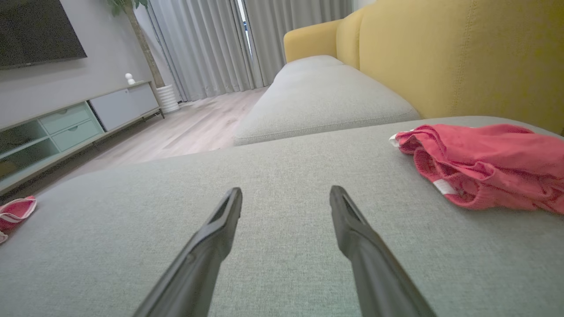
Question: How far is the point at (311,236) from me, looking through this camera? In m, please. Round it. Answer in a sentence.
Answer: Its depth is about 0.21 metres.

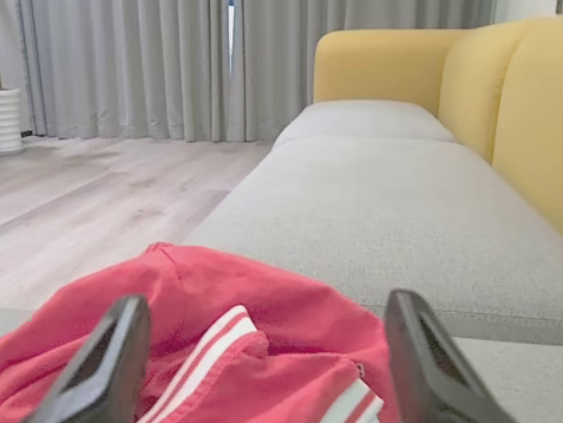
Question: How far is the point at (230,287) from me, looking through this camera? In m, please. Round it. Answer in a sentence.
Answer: Its depth is about 0.25 metres.

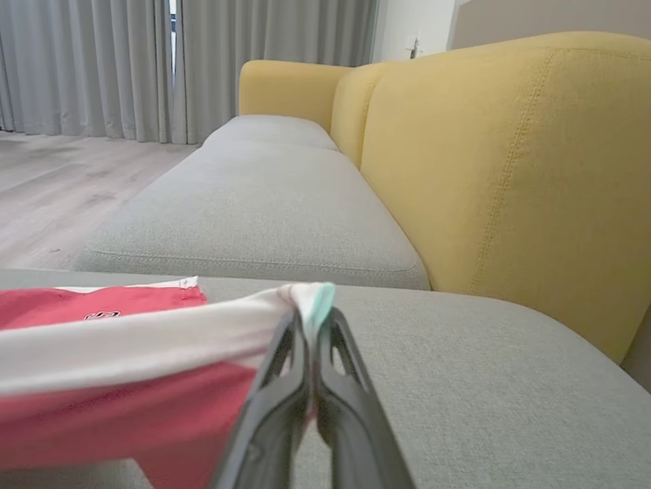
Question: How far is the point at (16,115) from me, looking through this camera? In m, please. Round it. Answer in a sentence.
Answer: Its depth is about 3.43 metres.

